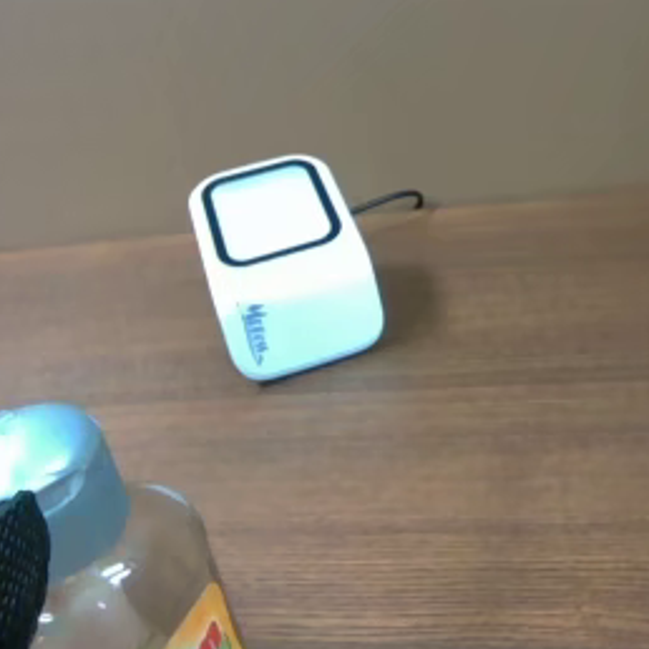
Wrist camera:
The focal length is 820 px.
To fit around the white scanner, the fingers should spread 8.9 cm.
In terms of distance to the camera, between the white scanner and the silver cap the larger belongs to the white scanner.
